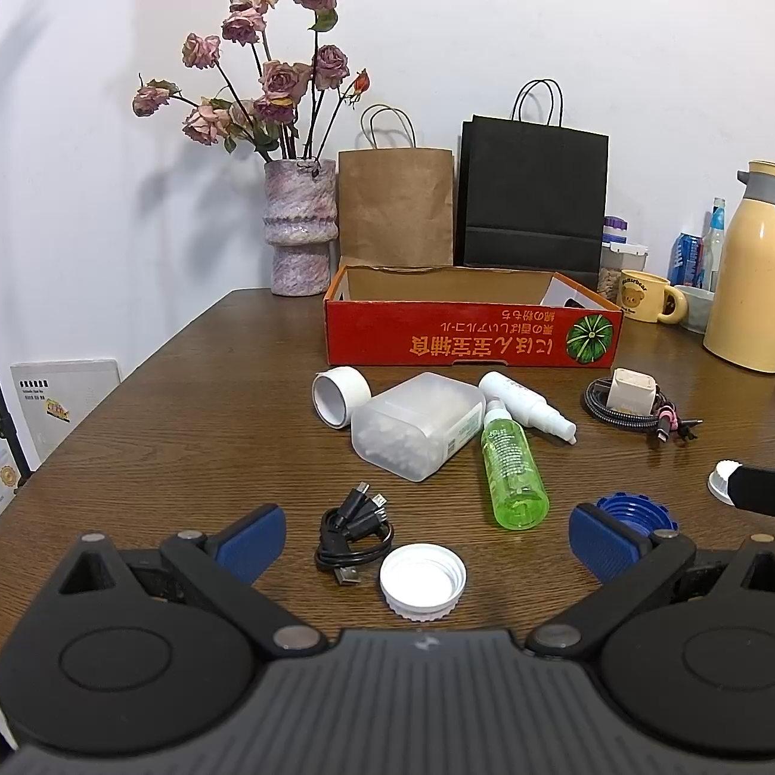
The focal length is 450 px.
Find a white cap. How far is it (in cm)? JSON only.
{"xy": [422, 574], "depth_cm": 20.3}
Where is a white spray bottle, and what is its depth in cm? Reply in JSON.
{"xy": [527, 406], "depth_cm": 34.9}
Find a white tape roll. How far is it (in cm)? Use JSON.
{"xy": [340, 395], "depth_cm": 34.2}
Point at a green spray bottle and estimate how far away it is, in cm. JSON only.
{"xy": [512, 471], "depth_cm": 25.5}
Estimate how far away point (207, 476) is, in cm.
28.1
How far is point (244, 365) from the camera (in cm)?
45.6
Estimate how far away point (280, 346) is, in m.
0.511
